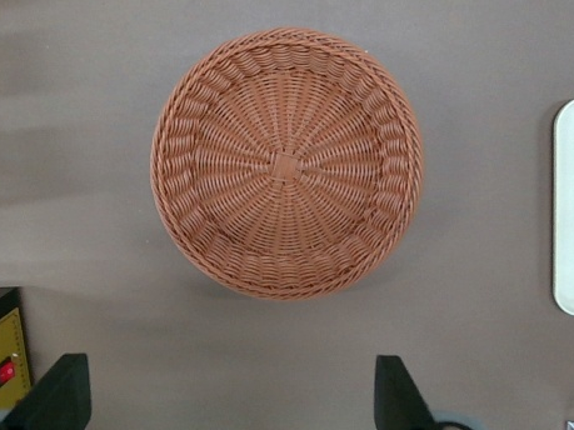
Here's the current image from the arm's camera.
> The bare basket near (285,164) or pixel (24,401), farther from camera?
the bare basket near (285,164)
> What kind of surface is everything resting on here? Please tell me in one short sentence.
Everything is on a plain, smooth grey surface.
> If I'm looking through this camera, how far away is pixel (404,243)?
597 millimetres
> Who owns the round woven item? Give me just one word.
Unknown
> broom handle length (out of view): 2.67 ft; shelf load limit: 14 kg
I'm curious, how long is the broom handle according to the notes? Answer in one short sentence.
The broom handle is 2.67 ft long.
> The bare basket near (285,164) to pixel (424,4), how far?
237 millimetres
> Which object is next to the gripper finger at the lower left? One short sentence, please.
A yellow and black object with a red part is next to it.
